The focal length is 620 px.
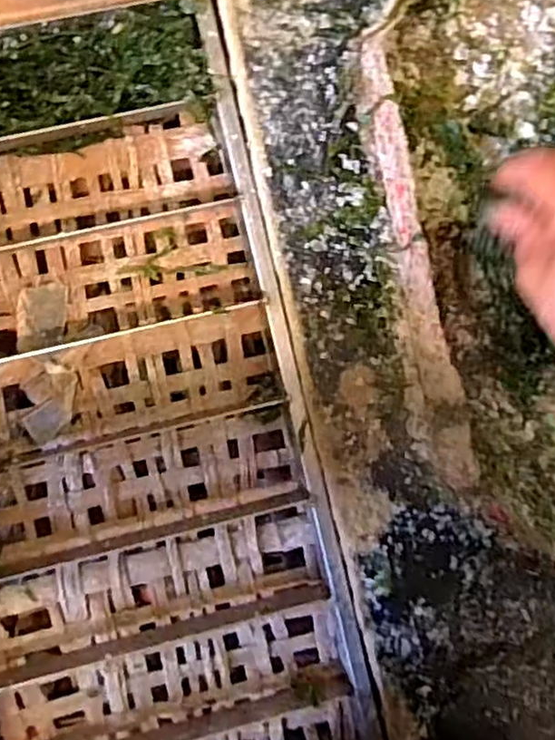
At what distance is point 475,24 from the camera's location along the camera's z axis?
365mm

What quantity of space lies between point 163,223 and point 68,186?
0.212 feet

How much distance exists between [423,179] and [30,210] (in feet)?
0.777

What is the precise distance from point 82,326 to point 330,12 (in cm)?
24.1

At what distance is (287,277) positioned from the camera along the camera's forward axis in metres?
0.372

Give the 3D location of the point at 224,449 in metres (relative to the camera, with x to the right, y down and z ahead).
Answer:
(-0.039, 0.046, 0.413)

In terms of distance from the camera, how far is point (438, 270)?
38.5 centimetres

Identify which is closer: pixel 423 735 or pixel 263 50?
pixel 263 50

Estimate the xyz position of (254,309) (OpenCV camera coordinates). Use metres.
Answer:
(-0.018, -0.043, 0.397)

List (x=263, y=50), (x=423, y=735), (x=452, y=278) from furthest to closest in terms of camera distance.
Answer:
(x=423, y=735) > (x=452, y=278) > (x=263, y=50)

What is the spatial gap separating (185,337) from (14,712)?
0.256 m

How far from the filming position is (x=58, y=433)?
0.383 meters

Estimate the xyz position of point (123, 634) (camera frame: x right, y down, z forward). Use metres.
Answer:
(-0.103, 0.163, 0.412)

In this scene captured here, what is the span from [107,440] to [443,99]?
11.40 inches

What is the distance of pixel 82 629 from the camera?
1.326 ft

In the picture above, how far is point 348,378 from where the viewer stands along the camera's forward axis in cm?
38.9

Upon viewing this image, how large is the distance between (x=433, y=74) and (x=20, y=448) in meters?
0.335

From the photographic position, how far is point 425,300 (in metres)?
0.365

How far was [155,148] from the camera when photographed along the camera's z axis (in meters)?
0.371

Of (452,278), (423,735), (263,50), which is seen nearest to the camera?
(263,50)

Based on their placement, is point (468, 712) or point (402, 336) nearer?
point (402, 336)

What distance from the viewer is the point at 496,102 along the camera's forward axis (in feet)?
1.229

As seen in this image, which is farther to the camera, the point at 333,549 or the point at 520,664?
the point at 520,664
